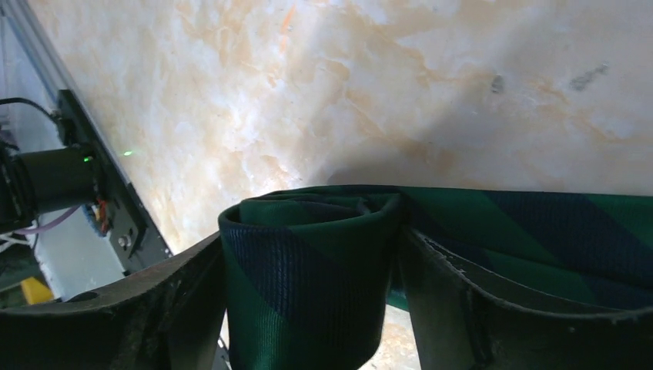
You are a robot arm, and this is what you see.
Q1. From where this photo was taken, how far away is the doubled fabric @ (311, 238)? Tell me briefly.
A1. Measured from the camera, the doubled fabric @ (311, 238) is 9.7cm away.

